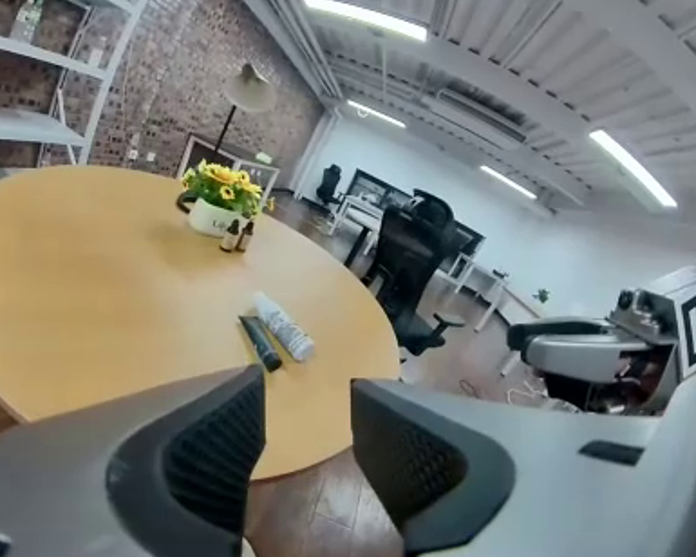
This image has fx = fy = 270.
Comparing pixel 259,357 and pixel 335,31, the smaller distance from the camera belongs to pixel 259,357.
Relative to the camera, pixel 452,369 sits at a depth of 2.71 m.
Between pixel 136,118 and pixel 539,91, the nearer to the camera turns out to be pixel 136,118.
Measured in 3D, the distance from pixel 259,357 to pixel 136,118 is 2.79 m.
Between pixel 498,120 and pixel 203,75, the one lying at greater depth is pixel 498,120.
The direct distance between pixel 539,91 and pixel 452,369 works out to 3.24 m.
